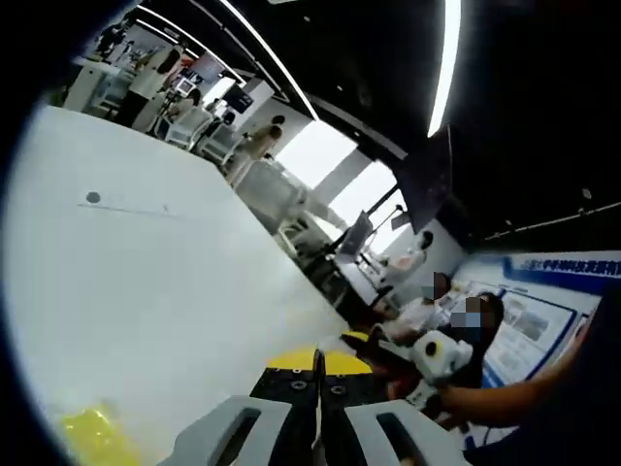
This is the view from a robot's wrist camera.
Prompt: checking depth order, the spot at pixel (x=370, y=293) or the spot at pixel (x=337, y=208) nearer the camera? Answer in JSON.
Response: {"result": "spot at pixel (x=370, y=293)"}

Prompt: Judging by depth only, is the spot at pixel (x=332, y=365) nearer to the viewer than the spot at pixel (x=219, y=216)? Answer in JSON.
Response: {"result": true}

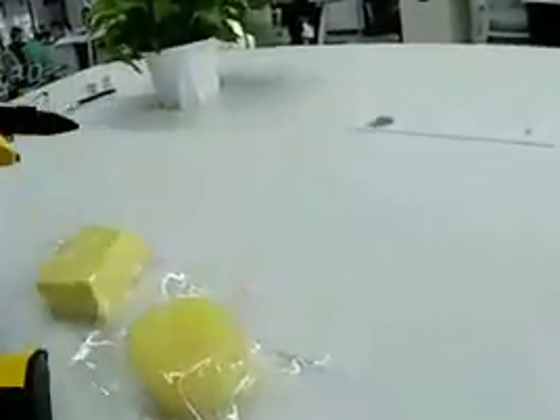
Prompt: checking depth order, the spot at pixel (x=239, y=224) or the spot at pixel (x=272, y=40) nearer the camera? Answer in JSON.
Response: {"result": "spot at pixel (x=239, y=224)"}

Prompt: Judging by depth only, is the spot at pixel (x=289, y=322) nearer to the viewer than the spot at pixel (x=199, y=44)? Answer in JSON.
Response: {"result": true}

